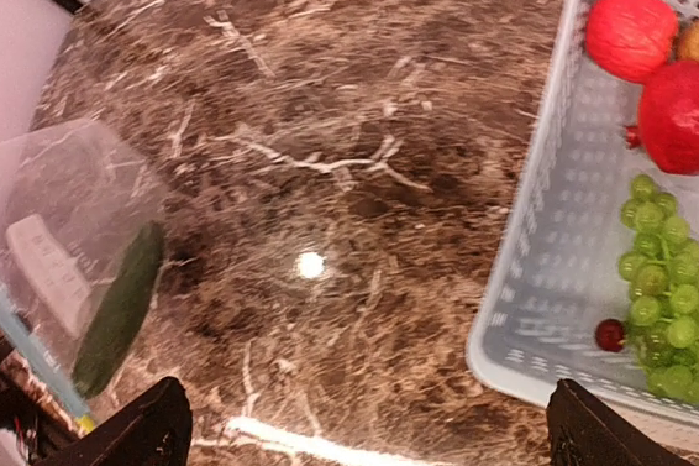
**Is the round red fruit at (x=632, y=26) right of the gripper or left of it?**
right

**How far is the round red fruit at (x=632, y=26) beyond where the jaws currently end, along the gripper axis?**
18.5 centimetres

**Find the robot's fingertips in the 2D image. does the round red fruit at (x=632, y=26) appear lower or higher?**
higher

